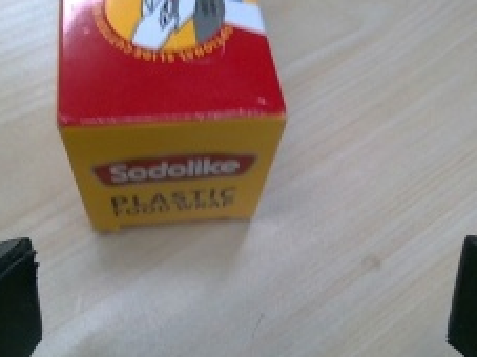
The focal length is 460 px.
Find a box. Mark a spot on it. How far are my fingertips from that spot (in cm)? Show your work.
Where the fingertips would meet: at (238, 257), depth ≈ 11.4 cm
Box: at (171, 101), depth ≈ 10.5 cm
Ahead = object depth - fingertip depth = 10.5 - 11.4 = -0.9 cm
Right of the fingertips ≈ -1.6 cm
Down from the fingertips ≈ -3.6 cm
Distance = sqrt(ahead^2 + right^2 + down^2) = sqrt((-0.9)^2 + (-1.6)^2 + (-3.6)^2) = 4.0 cm
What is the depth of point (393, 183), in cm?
16.6
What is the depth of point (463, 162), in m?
0.173
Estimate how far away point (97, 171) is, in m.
0.117
